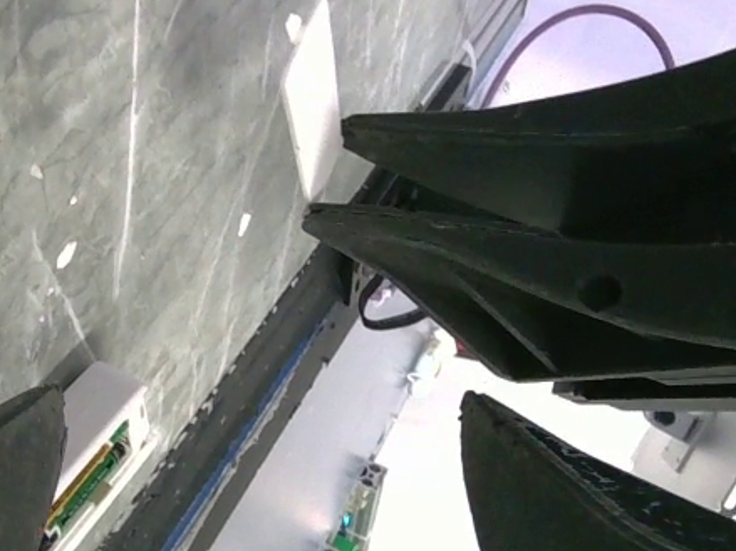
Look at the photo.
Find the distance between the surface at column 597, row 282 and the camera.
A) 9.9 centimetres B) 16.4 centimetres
B
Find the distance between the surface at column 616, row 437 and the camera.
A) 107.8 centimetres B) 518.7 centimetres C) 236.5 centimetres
A
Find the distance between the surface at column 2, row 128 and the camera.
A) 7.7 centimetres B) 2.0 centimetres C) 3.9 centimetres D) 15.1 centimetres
D
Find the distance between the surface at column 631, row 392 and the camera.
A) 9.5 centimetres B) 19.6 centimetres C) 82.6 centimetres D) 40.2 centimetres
B
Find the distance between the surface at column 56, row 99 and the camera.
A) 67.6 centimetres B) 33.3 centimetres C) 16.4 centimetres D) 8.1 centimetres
C
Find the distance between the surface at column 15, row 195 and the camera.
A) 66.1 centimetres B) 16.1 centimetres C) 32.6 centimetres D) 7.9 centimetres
B
